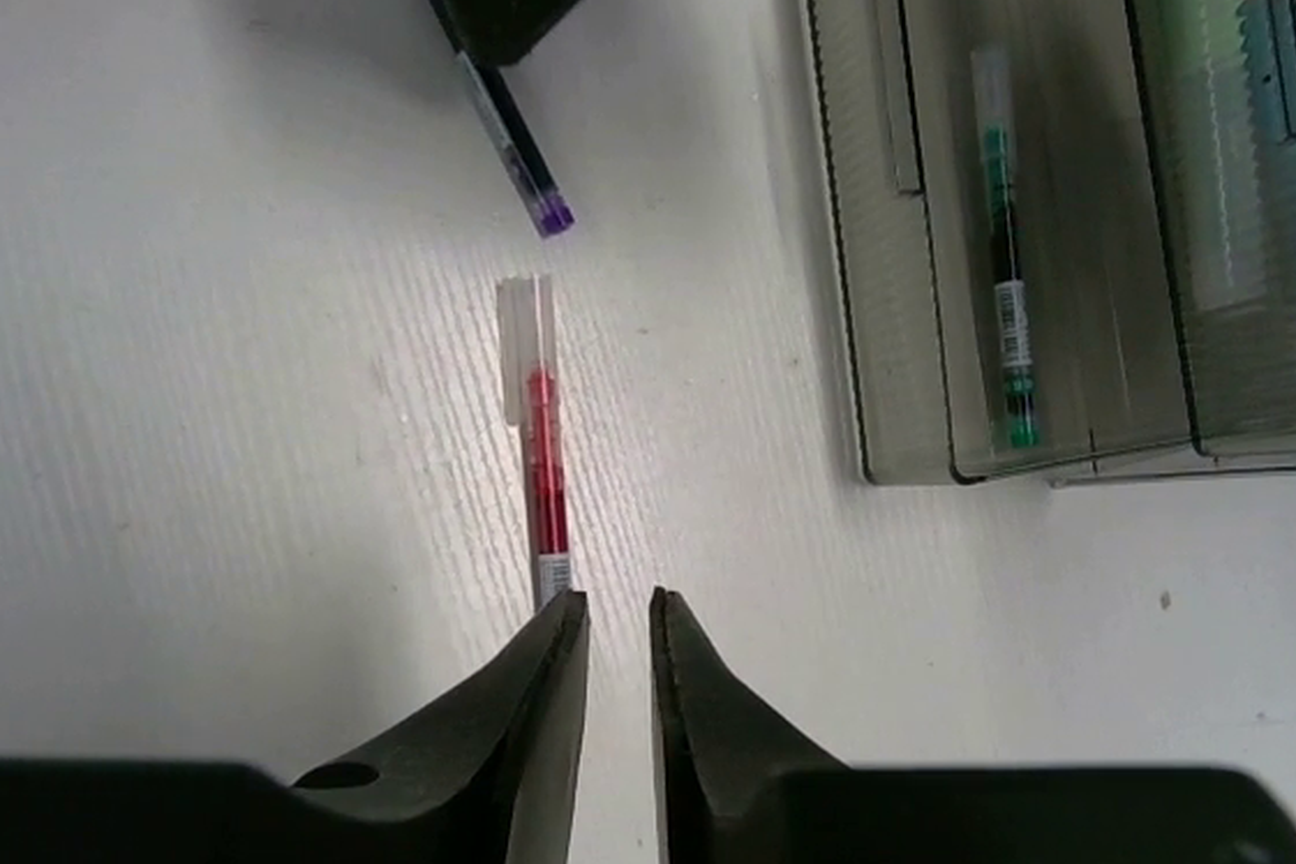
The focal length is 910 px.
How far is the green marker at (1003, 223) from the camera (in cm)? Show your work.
True size: about 15.0 cm
Edges: (989, 47), (1023, 447)
Size in pixels = sqrt((1023 - 989)^2 + (447 - 47)^2) = 401 px
Distance = focal length * true size / size in pixels = 910 * 15.0 / 401 = 34.0 cm
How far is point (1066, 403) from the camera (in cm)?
33.9
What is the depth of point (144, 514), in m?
0.24
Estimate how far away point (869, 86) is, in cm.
28.4
